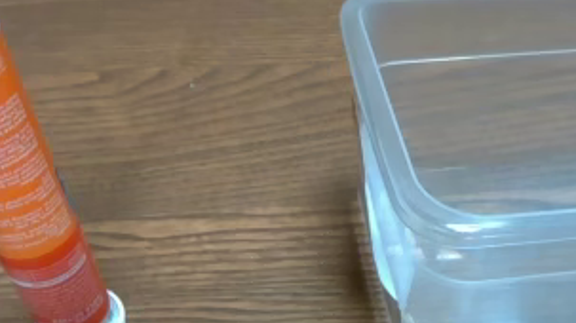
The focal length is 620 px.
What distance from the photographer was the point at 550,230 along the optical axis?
0.17m

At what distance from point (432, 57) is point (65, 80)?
0.729 feet

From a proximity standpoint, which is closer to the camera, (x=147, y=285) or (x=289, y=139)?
(x=147, y=285)

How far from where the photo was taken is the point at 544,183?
12.05 inches

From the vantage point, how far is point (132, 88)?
37.4cm

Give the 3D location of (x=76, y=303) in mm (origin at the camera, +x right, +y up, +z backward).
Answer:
(-74, -50, -225)

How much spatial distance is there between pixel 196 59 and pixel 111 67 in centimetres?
5.0

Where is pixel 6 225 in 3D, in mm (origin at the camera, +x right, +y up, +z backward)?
(-83, -19, -193)

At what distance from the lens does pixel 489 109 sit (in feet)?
0.95

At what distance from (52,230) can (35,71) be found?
21.6 centimetres

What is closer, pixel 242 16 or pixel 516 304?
pixel 516 304

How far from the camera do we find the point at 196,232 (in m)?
0.29

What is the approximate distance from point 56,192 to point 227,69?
0.661 feet

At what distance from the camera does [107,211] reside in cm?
30.3

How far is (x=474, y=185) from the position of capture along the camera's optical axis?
1.007 ft

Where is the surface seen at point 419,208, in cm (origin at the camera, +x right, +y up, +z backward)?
(3.7, -1.3, -17.0)

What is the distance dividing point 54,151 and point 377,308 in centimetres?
18.8

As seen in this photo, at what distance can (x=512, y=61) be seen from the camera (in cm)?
27.1

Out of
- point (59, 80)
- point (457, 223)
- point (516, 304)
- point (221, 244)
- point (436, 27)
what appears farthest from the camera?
point (59, 80)

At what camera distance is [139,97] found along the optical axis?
36.7 centimetres

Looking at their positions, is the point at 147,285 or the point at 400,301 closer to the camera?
the point at 400,301

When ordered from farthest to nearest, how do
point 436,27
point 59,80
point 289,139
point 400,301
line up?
point 59,80
point 289,139
point 436,27
point 400,301

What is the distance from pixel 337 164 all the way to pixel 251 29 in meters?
0.14
